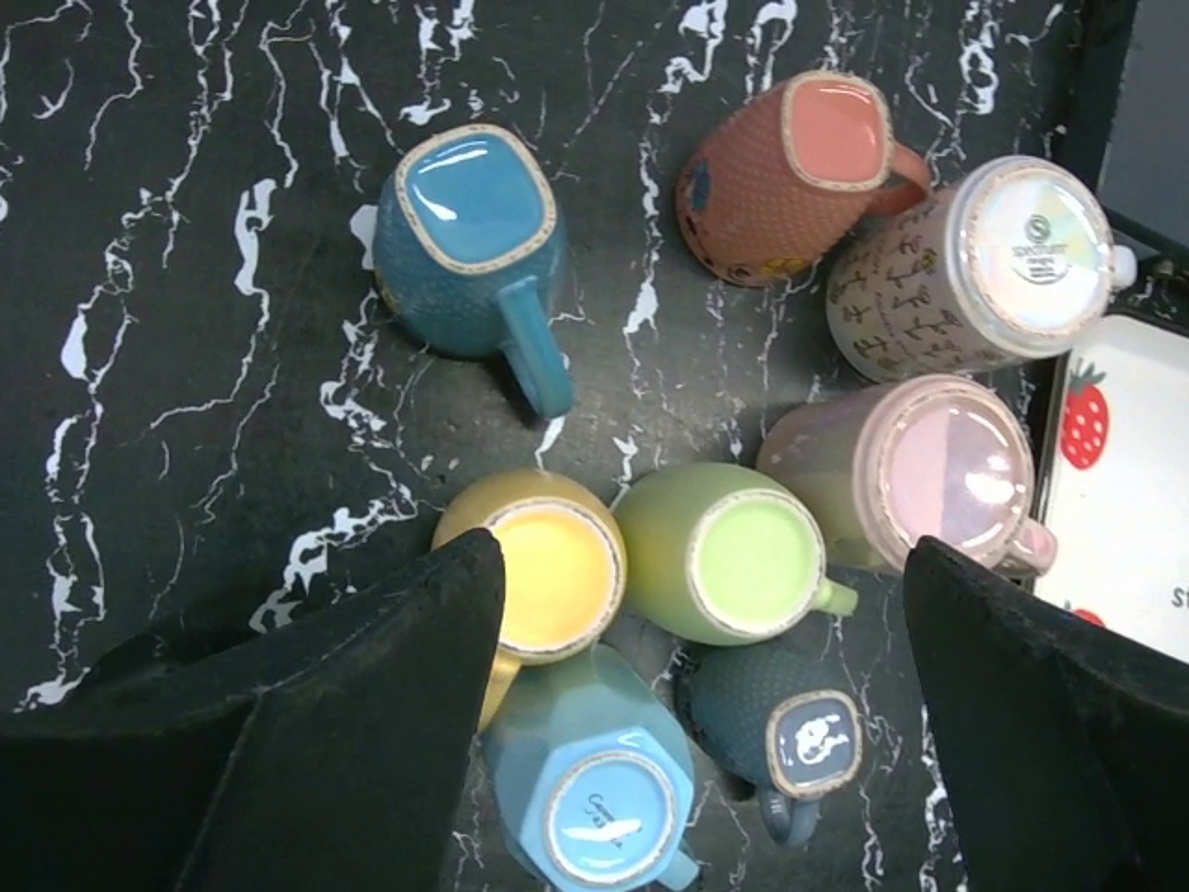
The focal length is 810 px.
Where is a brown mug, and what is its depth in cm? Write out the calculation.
Position in the image: (788, 168)
Edge pixels: (744, 104), (831, 247)
Size in the image = √((831 - 744)² + (247 - 104)²) = 167 px
True size ≈ 7.1 cm
Depth = focal length · true size / size in the image = 810 · 7.1 / 167 = 34.4 cm
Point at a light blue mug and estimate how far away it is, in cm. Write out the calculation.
Position in the image: (591, 790)
Edge pixels: (492, 782), (692, 760)
Size in the image = √((692 - 492)² + (782 - 760)²) = 201 px
True size ≈ 7.3 cm
Depth = focal length · true size / size in the image = 810 · 7.3 / 201 = 29.4 cm
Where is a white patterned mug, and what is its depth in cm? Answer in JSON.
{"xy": [974, 261], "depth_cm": 32.4}
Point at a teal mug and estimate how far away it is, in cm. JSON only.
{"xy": [469, 233], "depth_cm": 27.7}
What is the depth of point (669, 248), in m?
0.408
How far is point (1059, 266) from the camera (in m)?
0.341
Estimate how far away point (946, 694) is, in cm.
12.3
